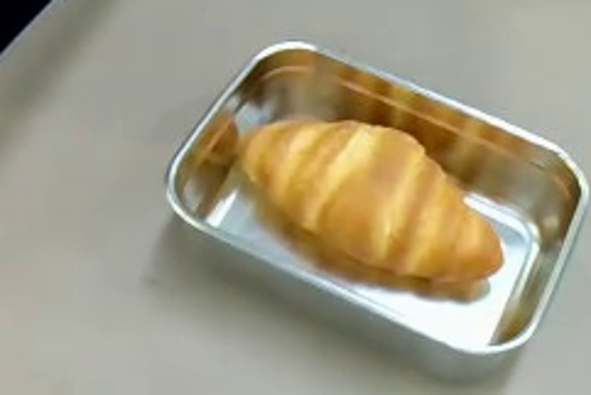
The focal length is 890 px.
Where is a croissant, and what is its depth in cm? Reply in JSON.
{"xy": [361, 187], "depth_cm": 42.9}
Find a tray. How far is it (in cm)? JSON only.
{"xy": [521, 177], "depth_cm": 45.2}
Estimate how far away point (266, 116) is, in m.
0.47
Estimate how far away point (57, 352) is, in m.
0.41
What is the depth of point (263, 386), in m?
0.42
